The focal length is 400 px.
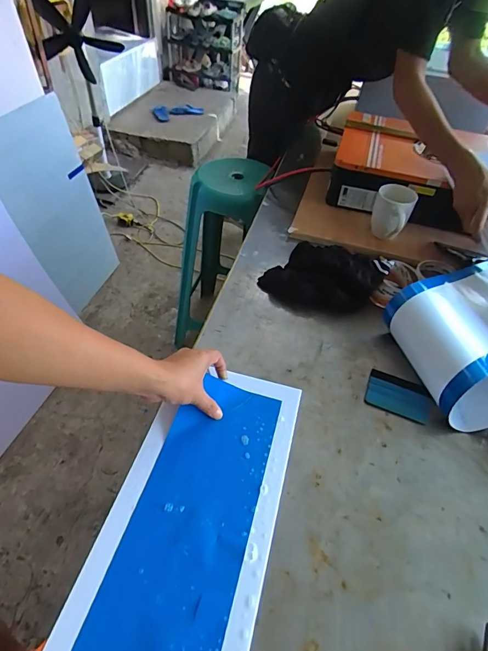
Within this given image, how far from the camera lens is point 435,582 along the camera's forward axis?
464 millimetres

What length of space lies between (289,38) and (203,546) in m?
1.226

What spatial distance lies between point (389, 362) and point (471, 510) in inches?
10.17

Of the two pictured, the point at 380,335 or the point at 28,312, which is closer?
the point at 28,312

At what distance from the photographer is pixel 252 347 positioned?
0.692 m

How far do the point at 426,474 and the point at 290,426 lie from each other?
198 mm

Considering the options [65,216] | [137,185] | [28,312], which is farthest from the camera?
[137,185]

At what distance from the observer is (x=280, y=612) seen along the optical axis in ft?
1.426

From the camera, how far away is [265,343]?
70.2cm

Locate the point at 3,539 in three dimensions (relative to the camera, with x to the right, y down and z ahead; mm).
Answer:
(-673, 599, 1111)

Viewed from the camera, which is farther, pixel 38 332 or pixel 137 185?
pixel 137 185

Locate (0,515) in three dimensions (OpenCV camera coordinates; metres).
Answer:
(-0.706, 0.550, 1.152)

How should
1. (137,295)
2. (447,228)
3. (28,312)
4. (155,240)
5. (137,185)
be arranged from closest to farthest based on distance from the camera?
(28,312) → (447,228) → (137,295) → (155,240) → (137,185)

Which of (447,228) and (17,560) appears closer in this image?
(447,228)

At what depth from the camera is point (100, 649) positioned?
40.2 cm

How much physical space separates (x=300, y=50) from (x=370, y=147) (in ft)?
1.068

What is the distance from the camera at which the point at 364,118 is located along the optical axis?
3.644ft

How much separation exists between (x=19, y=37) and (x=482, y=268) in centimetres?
146.4

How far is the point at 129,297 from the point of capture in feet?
5.863

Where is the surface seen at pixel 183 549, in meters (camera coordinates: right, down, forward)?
(-0.071, 0.263, 0.467)

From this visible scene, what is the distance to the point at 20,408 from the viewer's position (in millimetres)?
1300

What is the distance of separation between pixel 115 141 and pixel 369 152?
202.5 cm

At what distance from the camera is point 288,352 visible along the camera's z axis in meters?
0.689
